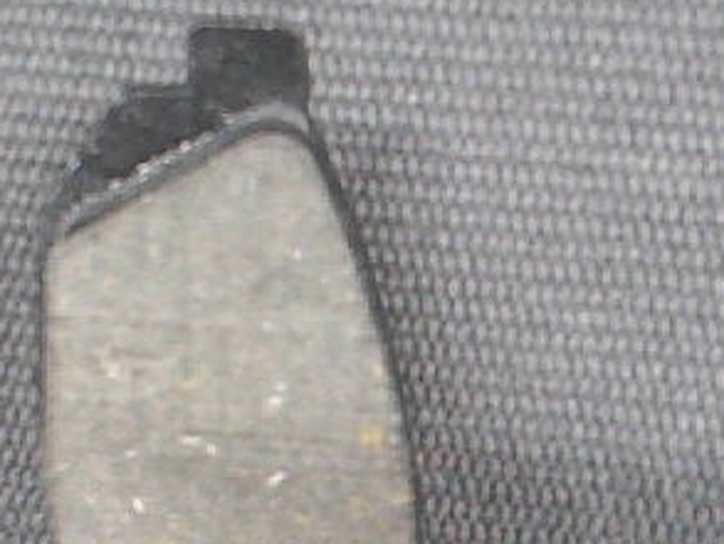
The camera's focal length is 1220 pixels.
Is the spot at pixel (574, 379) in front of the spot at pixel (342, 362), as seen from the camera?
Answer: No.
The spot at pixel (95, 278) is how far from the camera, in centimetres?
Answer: 10.4 centimetres.
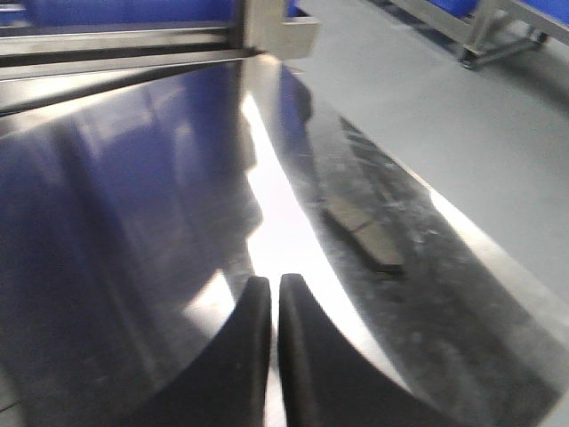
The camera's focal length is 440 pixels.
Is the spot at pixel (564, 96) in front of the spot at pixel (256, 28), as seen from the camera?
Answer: No.
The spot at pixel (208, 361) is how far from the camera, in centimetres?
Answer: 7.6 centimetres.
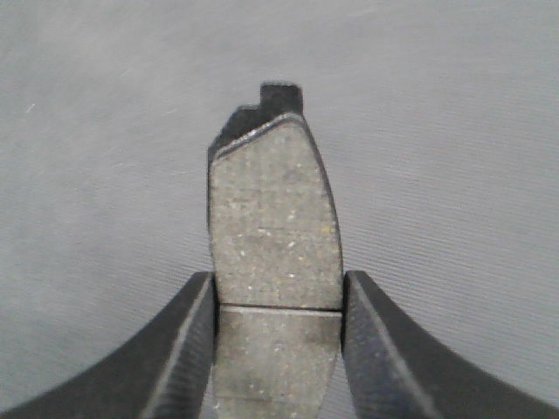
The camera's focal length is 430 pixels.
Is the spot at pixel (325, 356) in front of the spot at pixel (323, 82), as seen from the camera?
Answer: Yes.
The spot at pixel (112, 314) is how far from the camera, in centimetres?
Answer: 26.9 centimetres.
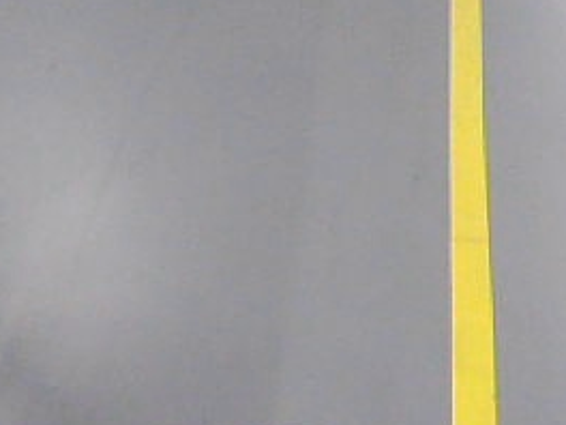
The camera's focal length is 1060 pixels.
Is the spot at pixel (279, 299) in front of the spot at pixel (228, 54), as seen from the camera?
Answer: Yes.
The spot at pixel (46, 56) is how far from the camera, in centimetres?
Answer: 201.9 centimetres.
